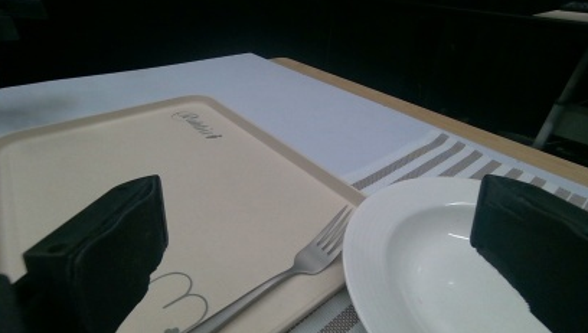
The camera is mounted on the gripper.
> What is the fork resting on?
The beige tray
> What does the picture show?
Two dark gripper fingers are above a table with a beige tray, a metal fork, a white dish and a striped placemat.
> How far is the fork at (294, 270) located from the surface at (306, 263)?
11 mm.
